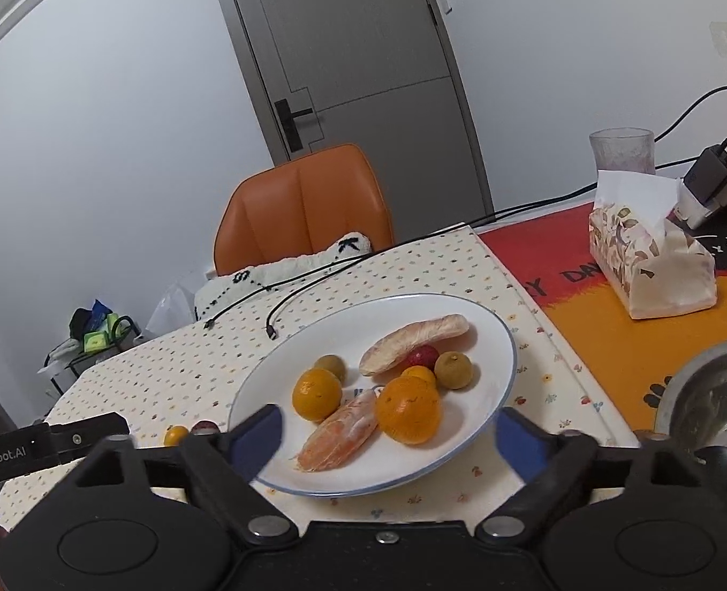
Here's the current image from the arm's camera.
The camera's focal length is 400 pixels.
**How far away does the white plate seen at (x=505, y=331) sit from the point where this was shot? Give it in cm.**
25.8 cm

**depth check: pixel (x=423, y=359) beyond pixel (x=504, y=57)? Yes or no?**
No

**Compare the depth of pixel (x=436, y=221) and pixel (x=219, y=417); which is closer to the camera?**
Pixel (x=219, y=417)

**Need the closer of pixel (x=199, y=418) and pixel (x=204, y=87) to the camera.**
Pixel (x=199, y=418)

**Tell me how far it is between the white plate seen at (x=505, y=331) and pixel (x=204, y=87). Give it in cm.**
175.9 cm

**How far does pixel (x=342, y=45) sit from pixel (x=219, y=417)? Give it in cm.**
164.5 cm

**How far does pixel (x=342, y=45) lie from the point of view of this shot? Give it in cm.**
148.0 cm

